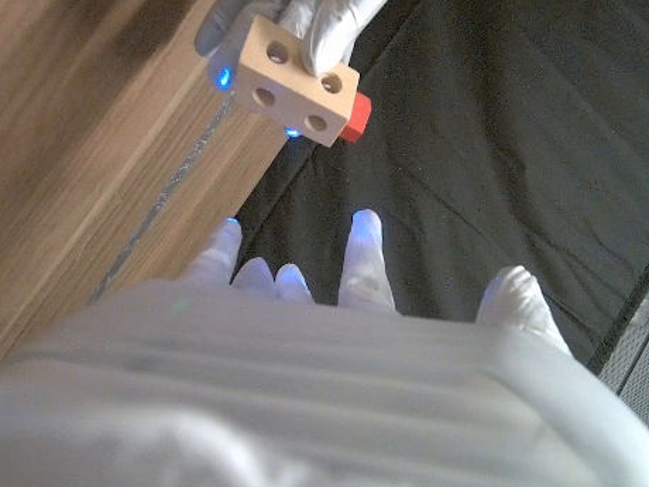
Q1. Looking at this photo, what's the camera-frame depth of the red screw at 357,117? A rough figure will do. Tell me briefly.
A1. Close to 182 mm.

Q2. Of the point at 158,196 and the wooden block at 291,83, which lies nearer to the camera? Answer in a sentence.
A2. The wooden block at 291,83 is in front.

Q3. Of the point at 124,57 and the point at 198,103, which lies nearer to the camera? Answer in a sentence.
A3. The point at 124,57 is nearer.

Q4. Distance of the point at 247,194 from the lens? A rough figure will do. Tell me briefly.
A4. Roughly 642 mm from the viewpoint.

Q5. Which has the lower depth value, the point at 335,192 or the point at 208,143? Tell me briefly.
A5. The point at 208,143, it seems.

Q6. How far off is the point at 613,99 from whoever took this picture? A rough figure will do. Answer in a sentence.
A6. That's 711 mm.

